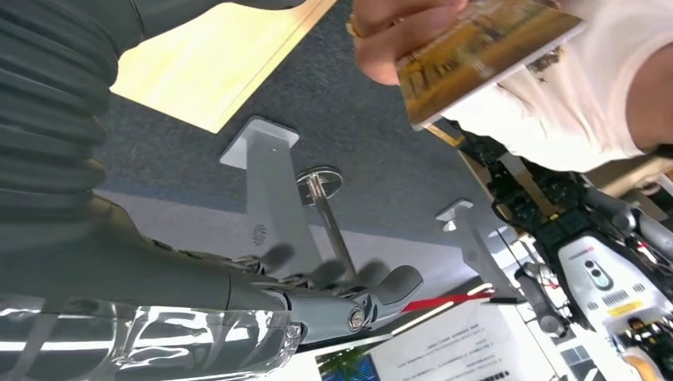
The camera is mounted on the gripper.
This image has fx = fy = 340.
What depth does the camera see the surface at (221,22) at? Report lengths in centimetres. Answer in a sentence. The surface at (221,22) sits 44.7 centimetres from the camera.
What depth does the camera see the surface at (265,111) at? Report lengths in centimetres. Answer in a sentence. The surface at (265,111) sits 158.1 centimetres from the camera.
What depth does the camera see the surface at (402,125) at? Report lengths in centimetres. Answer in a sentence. The surface at (402,125) sits 197.5 centimetres from the camera.
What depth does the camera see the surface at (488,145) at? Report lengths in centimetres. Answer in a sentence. The surface at (488,145) sits 215.2 centimetres from the camera.
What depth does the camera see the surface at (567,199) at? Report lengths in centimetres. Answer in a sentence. The surface at (567,199) sits 163.7 centimetres from the camera.
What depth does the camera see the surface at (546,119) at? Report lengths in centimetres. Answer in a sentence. The surface at (546,119) sits 59.7 centimetres from the camera.
